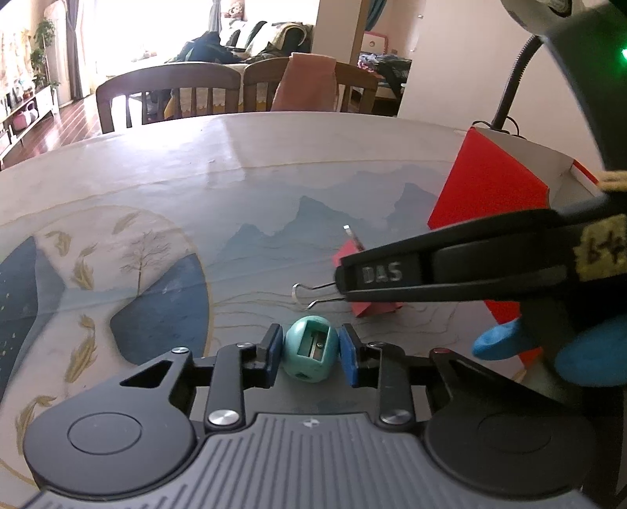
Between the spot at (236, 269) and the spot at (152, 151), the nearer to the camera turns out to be the spot at (236, 269).
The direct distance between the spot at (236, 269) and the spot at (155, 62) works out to 335 centimetres.
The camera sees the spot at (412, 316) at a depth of 19 centimetres.
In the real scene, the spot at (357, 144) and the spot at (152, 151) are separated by 27 centimetres, point to point.
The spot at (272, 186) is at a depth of 27 centimetres.
